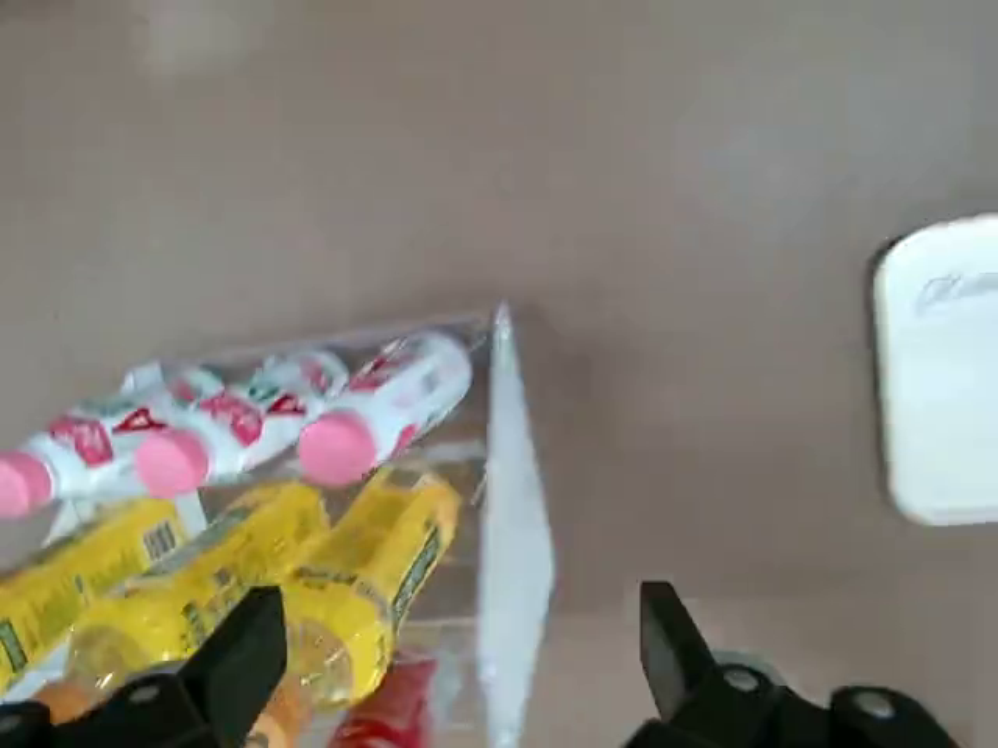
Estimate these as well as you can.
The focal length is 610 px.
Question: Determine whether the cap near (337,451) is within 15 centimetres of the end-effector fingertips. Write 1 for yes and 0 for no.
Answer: 0

